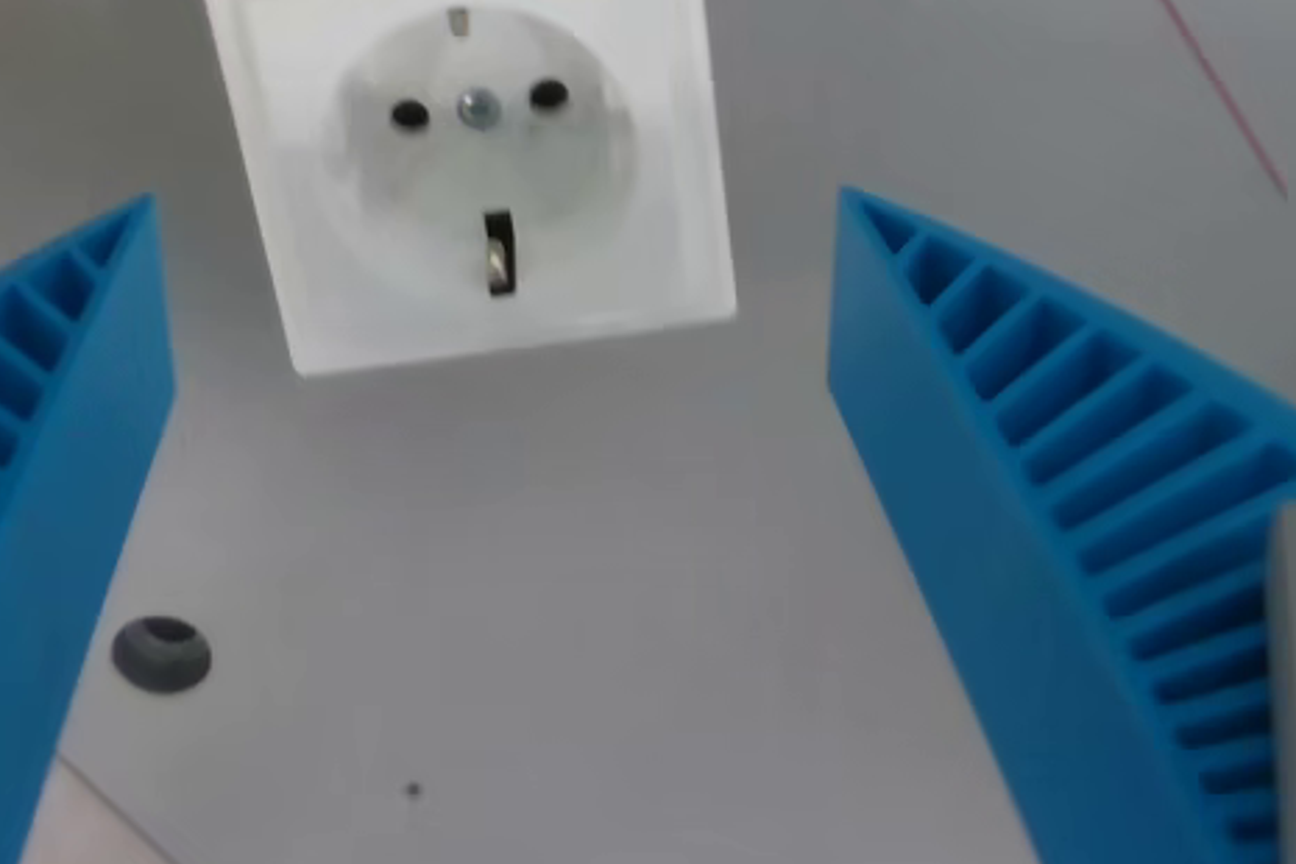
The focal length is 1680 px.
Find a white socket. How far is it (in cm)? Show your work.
Position in the image: (458, 12)
Edges: (237, 126), (705, 52)
Size in pixels = √((705 - 237)² + (126 - 52)²) = 474 px
True size ≈ 6.0 cm
Depth = focal length × true size / size in pixels = 1680 × 6.0 / 474 = 21.3 cm
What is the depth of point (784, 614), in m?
0.303
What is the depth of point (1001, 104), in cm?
26.2
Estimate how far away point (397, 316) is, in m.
0.223
